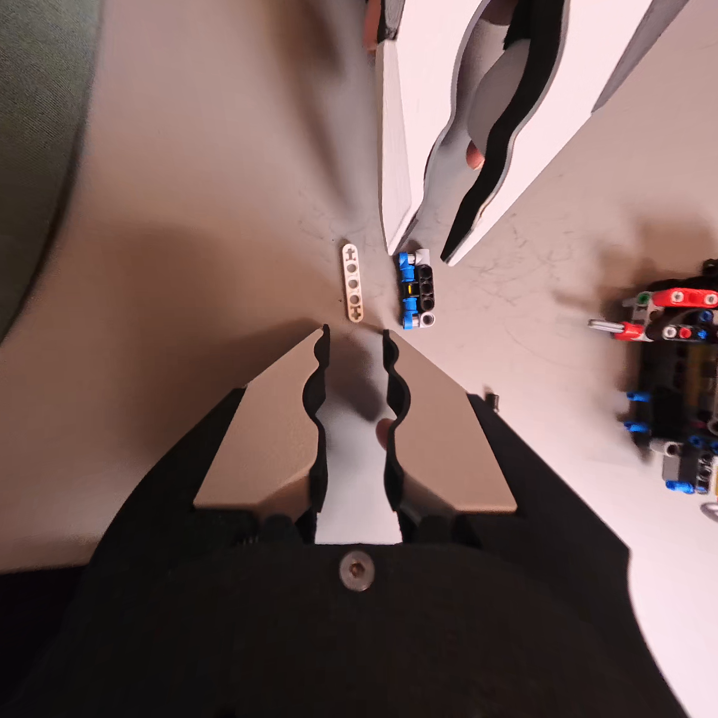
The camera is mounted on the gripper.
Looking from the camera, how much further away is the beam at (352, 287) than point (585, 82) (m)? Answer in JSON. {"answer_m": 0.065}
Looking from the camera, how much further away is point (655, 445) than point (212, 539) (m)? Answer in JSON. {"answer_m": 0.095}
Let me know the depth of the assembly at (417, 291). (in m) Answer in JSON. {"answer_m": 0.152}
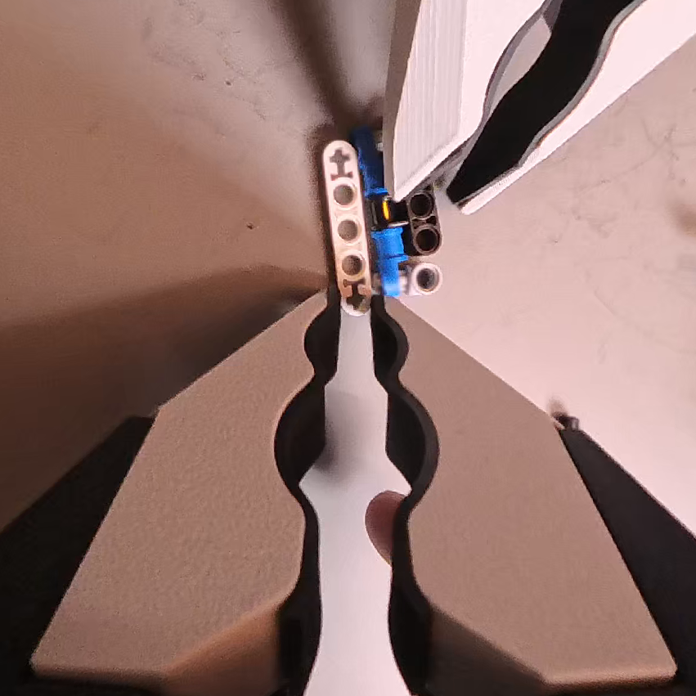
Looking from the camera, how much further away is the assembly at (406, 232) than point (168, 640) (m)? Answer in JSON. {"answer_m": 0.087}
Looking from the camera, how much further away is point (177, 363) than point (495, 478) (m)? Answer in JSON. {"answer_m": 0.064}
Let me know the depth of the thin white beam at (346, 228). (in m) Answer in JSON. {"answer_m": 0.153}
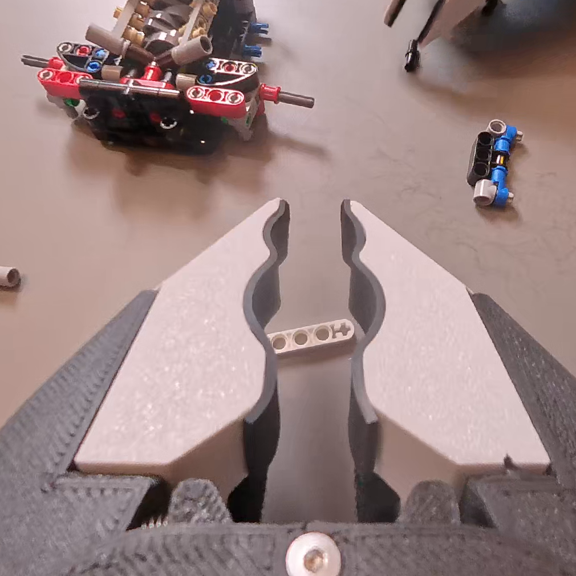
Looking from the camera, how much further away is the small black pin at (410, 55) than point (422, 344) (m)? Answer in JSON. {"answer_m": 0.123}
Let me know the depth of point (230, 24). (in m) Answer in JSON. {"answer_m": 0.211}
